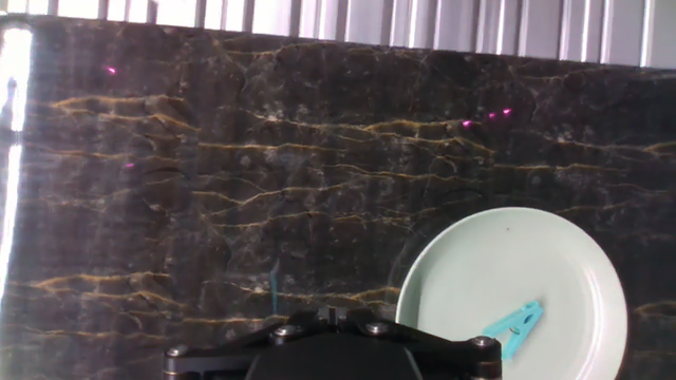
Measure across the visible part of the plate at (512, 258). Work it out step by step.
Actual size: about 19.0 cm
Edge pixels: (430, 243), (624, 348)
Apparent size = sqrt((624 - 430)^2 + (348 - 243)^2) = 221 px
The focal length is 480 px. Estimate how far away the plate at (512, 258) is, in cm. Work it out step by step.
Depth = focal length * actual size / apparent size = 480 * 19.0 / 221 = 41.3 cm
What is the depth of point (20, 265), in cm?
38.0
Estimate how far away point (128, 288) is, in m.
0.388
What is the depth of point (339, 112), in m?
0.407
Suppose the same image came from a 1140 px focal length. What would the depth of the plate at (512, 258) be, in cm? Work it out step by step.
Depth = focal length * actual size / apparent size = 1140 * 19.0 / 221 = 98.0 cm
